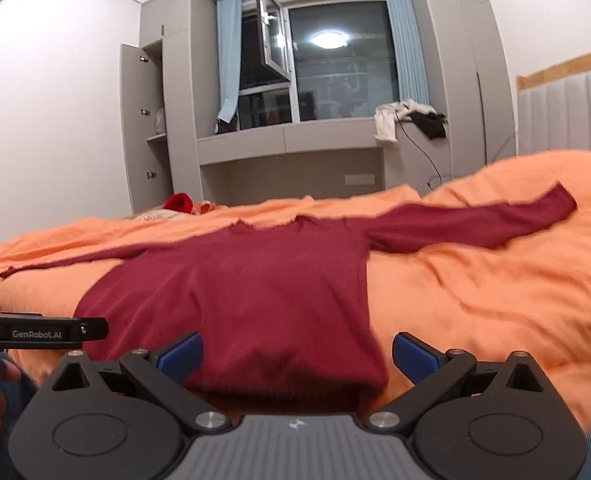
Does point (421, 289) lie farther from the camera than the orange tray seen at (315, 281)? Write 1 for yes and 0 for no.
Can't see any orange tray.
Is there a sleeve in view? Write 1 for yes and 0 for no.
1
Give me the depth of point (129, 208). [metres]
2.08
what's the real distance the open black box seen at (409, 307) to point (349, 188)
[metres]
Not found.
